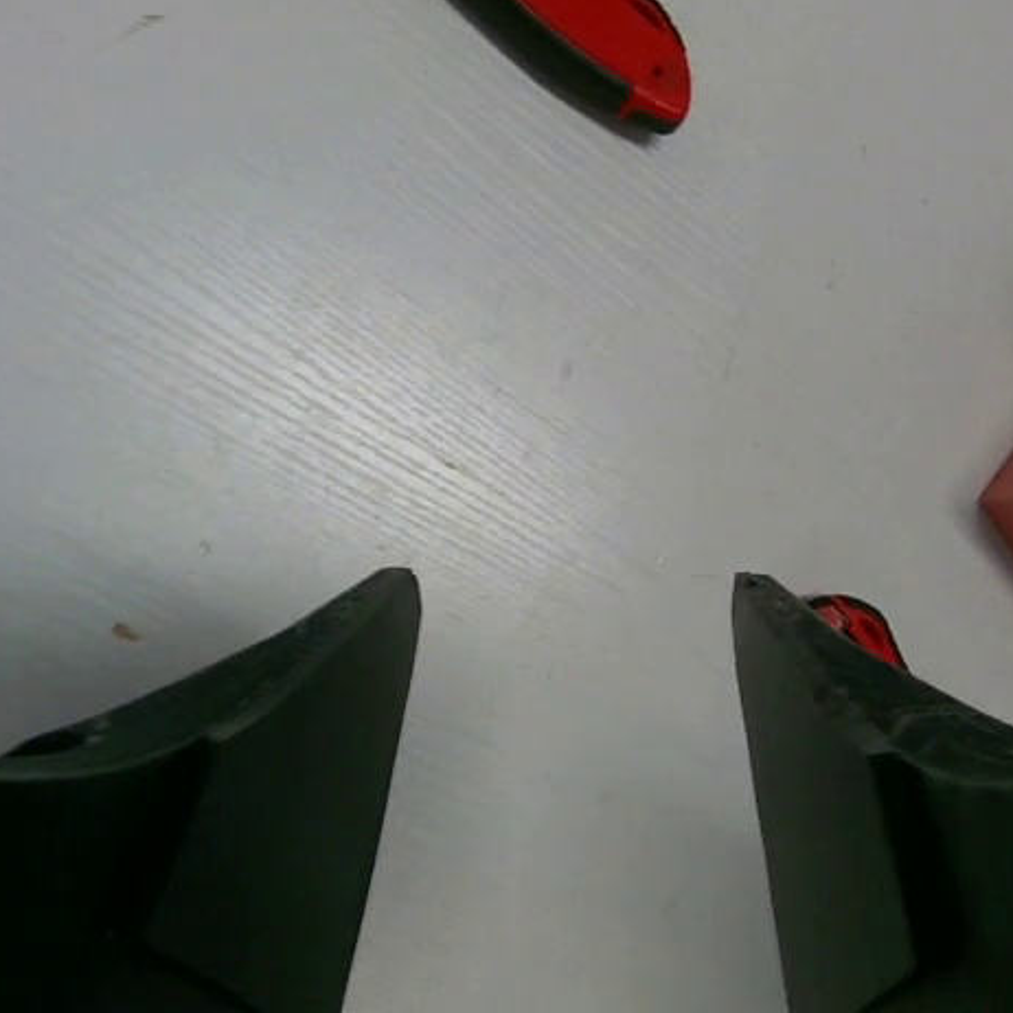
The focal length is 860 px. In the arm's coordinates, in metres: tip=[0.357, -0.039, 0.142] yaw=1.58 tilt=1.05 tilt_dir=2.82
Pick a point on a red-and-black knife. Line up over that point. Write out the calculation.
Red-and-black knife: pixel (588, 31)
Spot straight below the gripper: (385, 579)
Offset right in the image ≈ 0.053 m
Offset up in the image ≈ 0.173 m
Image right, in the arm's axes = (cos(yaw), sin(yaw)) = (cos(1.58), sin(1.58)) = (-0.009, 1.000)
Image up, in the arm's axes = (-sin(yaw), cos(yaw)) = (-1.000, -0.009)
Move = offset right · image right + offset up · image up = 0.053 · (-0.009, 1.000) + 0.173 · (-1.000, -0.009) = (-0.173, 0.051) m
Target = tip + move = (0.357, -0.039) + (-0.173, 0.051) = (0.184, 0.012) m
Distance to move = √((-0.173)² + 0.051²) = 0.180 m
Lined up before moving (within 0.02 m)? 0.180 ≥ 0.02, so no
